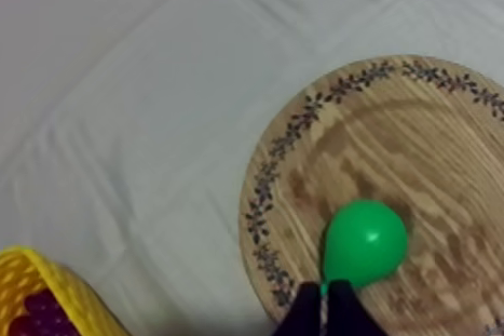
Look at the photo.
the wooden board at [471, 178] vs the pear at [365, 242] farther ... the wooden board
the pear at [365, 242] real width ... 7.4 centimetres
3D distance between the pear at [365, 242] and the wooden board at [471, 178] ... 14.2 centimetres
